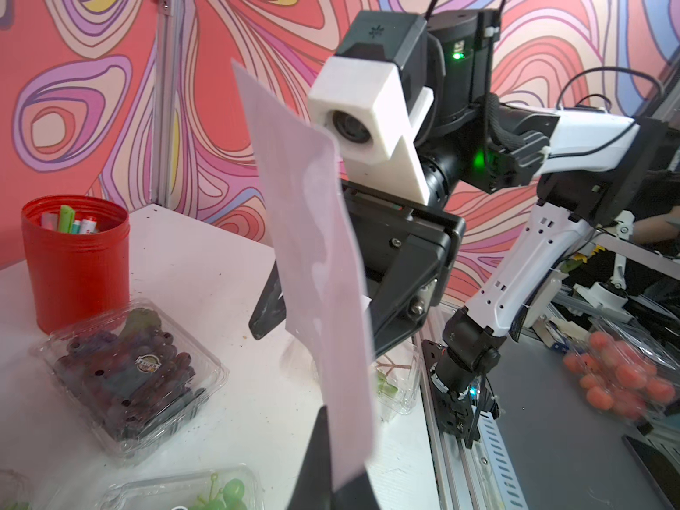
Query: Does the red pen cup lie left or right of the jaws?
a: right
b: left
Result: b
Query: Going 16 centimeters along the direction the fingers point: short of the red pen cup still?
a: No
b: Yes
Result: b
